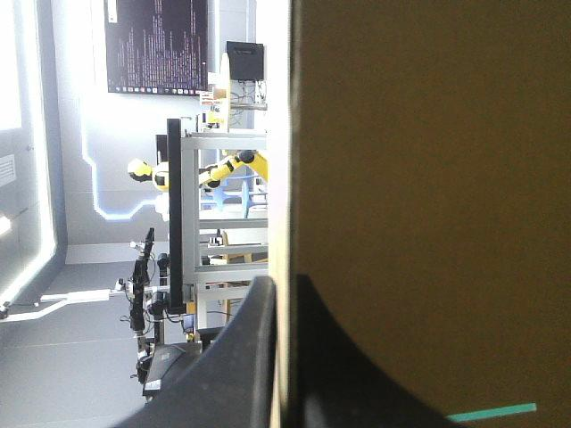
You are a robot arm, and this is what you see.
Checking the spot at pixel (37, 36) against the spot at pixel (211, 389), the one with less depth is the spot at pixel (211, 389).
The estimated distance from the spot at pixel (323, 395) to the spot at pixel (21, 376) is 427 centimeters.
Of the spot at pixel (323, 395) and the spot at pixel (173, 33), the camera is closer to the spot at pixel (323, 395).
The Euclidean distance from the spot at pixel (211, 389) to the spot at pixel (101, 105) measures 525 centimeters.
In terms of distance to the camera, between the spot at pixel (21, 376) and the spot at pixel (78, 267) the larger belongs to the spot at pixel (78, 267).
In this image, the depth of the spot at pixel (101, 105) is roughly 484 centimeters.
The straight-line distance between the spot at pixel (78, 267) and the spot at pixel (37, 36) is 254 centimeters.
